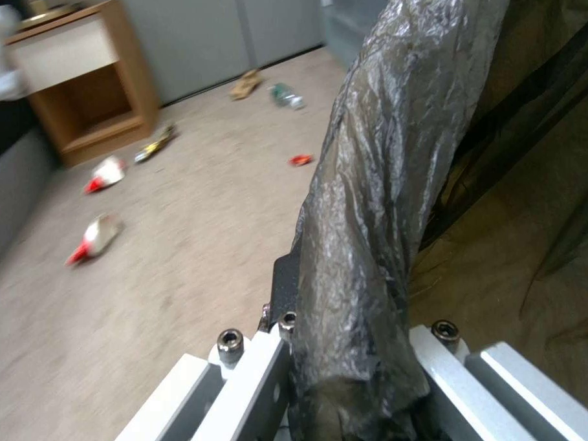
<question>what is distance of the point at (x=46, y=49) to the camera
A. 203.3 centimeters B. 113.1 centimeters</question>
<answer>B.</answer>
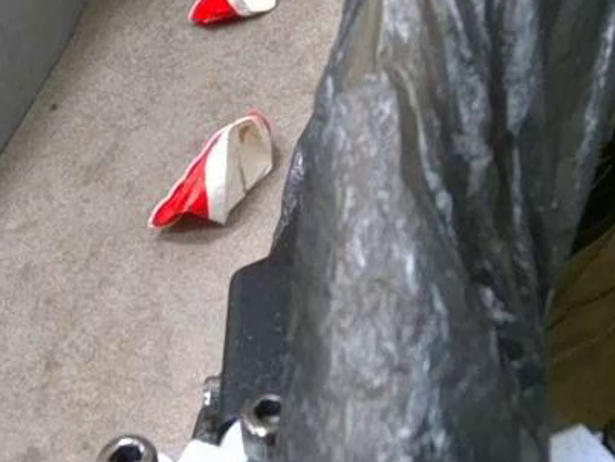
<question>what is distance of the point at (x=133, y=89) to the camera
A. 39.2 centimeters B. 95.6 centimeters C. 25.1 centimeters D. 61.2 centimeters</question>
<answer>B.</answer>
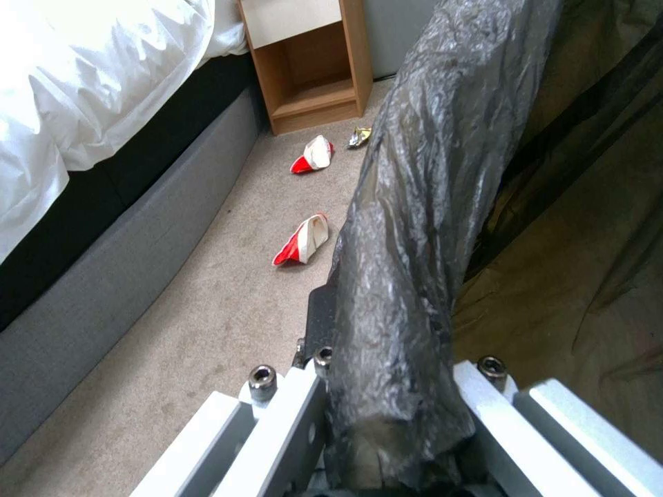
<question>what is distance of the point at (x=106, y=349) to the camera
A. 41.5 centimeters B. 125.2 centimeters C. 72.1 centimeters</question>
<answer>C.</answer>
